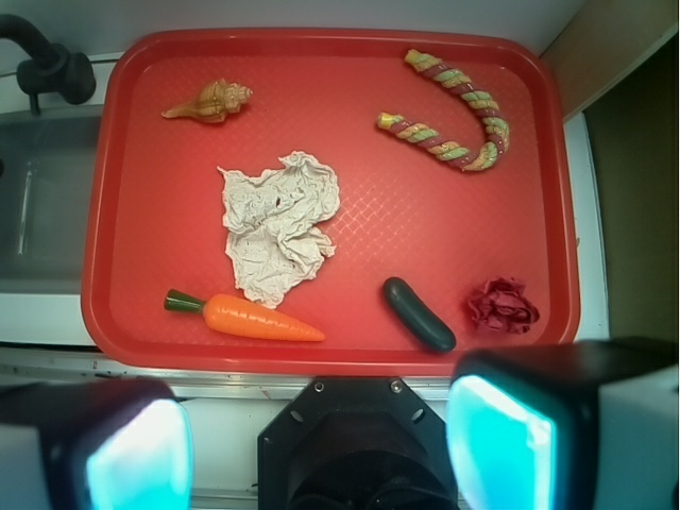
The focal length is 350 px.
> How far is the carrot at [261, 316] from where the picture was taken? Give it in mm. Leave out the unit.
276
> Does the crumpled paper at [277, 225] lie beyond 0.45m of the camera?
No
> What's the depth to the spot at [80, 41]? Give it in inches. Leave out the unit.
11.7
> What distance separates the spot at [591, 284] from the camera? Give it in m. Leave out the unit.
0.296
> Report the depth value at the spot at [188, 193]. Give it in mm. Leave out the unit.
294
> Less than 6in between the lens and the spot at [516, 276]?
No
